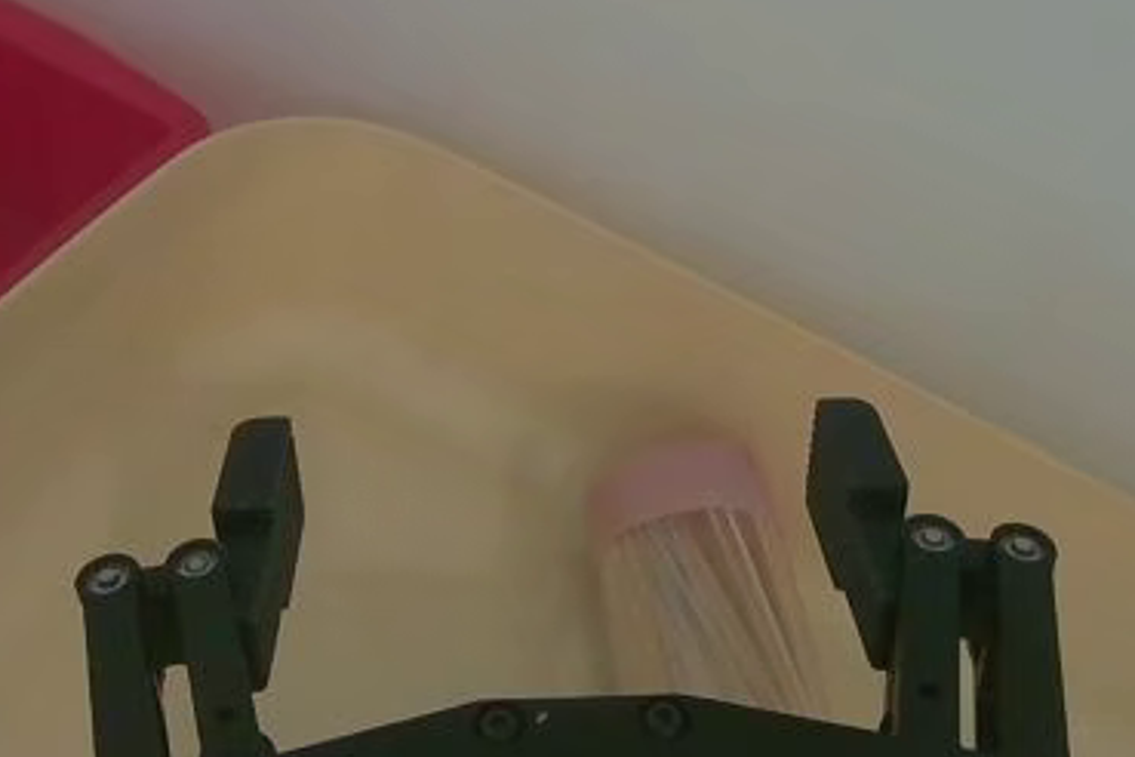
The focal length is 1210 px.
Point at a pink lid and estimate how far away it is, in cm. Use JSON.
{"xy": [681, 481], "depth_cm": 32.4}
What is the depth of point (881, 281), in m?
0.308
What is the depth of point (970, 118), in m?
0.273
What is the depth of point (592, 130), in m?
0.316
